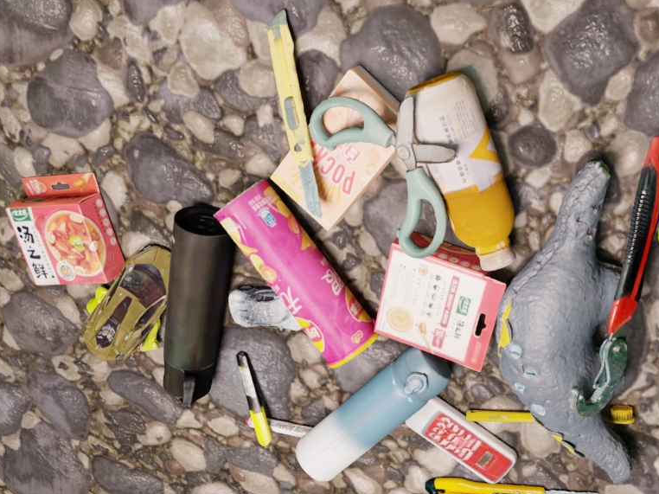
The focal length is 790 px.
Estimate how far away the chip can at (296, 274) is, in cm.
86.8
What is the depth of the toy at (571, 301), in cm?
79.2
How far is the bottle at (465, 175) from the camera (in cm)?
75.9
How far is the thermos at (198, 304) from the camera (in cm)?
92.9
